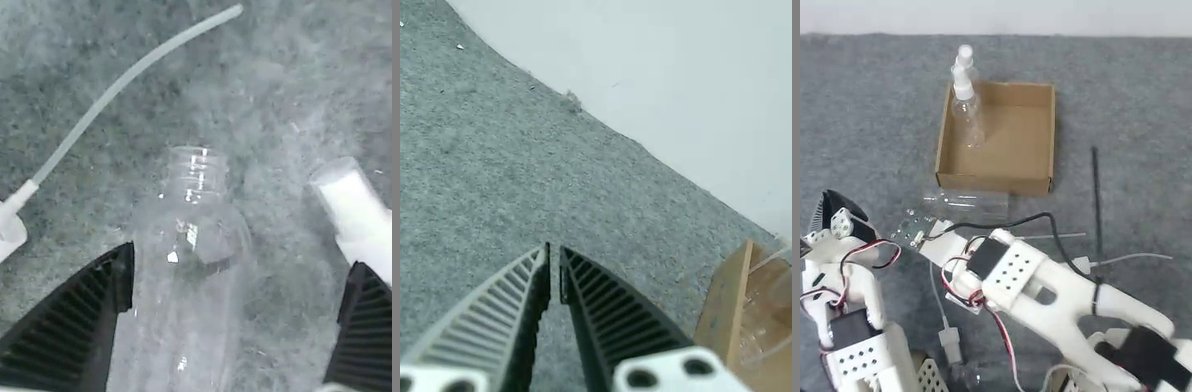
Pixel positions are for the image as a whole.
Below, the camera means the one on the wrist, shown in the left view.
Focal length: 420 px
Measured from the camera, the open bottle at pixel [186, 286] is 0.165 meters away.
For the spot at [240, 343] versus the spot at [143, 132], the deeper object is the spot at [240, 343].
The camera is separated from the spot at [121, 160] by 0.151 meters.
In camera coordinates, the spot at [52, 156] has a depth of 0.149 meters.
The spot at [272, 196] lies at roughly 0.158 meters from the camera.
The camera's distance to the spot at [273, 246] comes out to 0.163 meters.
The actual distance between the spot at [240, 343] and the open bottle at pixel [186, 286] is close to 0.034 meters.
The camera's distance to the spot at [305, 128] comes out to 0.152 meters.
